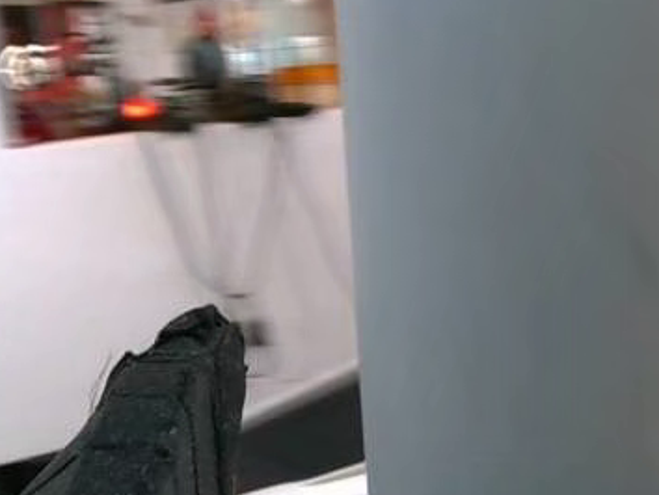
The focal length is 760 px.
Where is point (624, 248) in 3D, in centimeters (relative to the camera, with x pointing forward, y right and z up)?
(4.9, 1.9, 0.0)

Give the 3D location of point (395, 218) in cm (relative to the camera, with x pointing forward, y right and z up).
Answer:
(5.6, 0.5, 0.2)

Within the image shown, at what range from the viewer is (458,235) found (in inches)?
2.09

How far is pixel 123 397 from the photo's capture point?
0.08m

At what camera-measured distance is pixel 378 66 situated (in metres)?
0.06

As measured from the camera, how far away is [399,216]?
56mm

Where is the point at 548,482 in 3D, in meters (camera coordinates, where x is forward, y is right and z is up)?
(0.055, 0.016, -0.017)

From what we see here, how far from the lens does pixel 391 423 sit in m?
0.06

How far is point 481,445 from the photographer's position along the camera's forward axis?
56 millimetres

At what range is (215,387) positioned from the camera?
88mm

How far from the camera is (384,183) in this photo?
0.06m

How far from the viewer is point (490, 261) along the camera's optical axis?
2.07 inches
